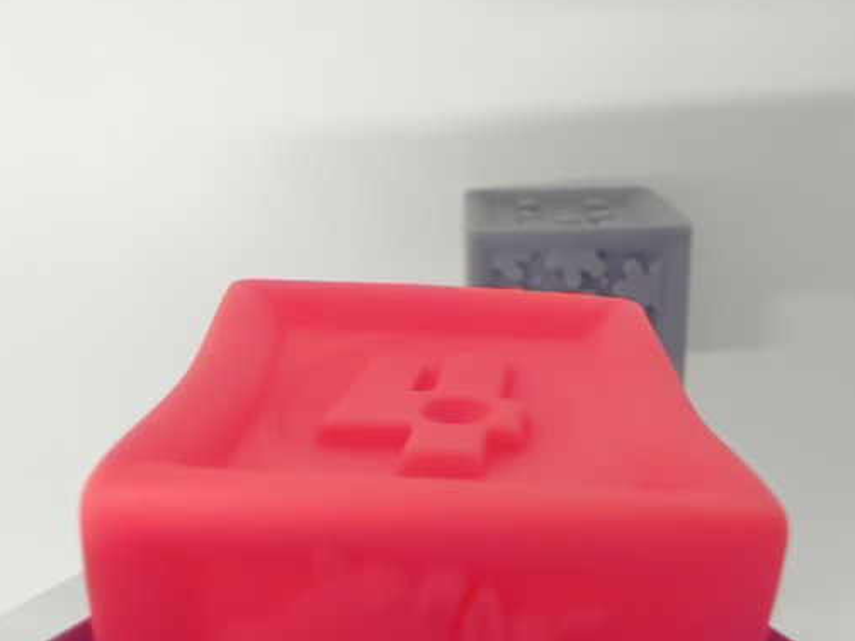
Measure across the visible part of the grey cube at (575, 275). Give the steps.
Physical span ≈ 5.4 cm
Endpoints: (468, 270), (687, 281)
Apparent span = sqrt((687 - 468)^2 + (281 - 270)^2) = 219 px
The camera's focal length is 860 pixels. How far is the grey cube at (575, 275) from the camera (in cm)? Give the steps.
Distance = focal length * physical span / apparent span = 860 * 5.4 / 219 = 21.2 cm
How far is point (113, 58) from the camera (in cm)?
24.6
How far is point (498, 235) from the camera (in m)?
0.208
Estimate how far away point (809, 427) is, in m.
0.277
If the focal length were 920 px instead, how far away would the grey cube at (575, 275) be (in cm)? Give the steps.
Distance = focal length * physical span / apparent span = 920 * 5.4 / 219 = 22.7 cm
